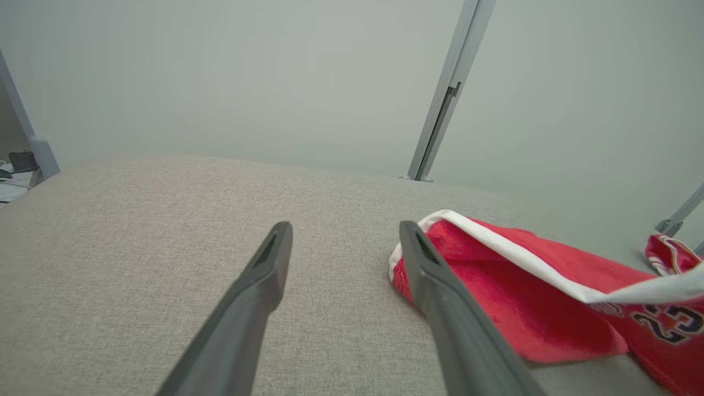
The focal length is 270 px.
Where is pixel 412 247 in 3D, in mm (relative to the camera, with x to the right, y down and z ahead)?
(20, 12, 89)

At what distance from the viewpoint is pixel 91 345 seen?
17.3 cm

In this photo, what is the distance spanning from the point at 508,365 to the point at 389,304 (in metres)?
0.189

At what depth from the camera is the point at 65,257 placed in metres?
0.222

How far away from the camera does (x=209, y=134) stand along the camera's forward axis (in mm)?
661

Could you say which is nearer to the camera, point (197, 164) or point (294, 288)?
point (294, 288)

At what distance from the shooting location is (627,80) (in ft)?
2.153

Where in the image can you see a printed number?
[668, 322]

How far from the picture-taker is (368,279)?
257 mm

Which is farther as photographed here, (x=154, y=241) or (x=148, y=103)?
(x=148, y=103)

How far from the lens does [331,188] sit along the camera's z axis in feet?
1.292

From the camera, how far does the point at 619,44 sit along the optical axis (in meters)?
0.607

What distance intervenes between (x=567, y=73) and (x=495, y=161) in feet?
0.877

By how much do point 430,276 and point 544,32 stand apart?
0.794 meters

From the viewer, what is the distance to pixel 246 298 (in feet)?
0.230

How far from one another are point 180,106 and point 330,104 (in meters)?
0.350

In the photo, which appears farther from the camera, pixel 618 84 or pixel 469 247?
pixel 618 84

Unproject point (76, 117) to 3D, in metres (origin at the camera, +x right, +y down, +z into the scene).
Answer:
(-0.653, -0.222, 0.606)
